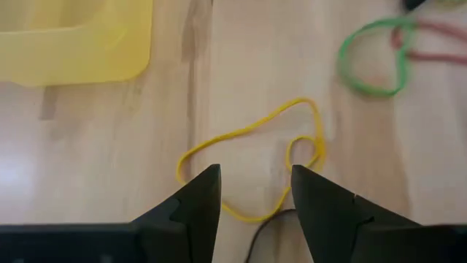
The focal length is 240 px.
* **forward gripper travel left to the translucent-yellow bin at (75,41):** 3.7 centimeters
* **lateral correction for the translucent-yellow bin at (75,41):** 9.5 centimeters to the left
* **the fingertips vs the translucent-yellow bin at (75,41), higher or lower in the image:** lower
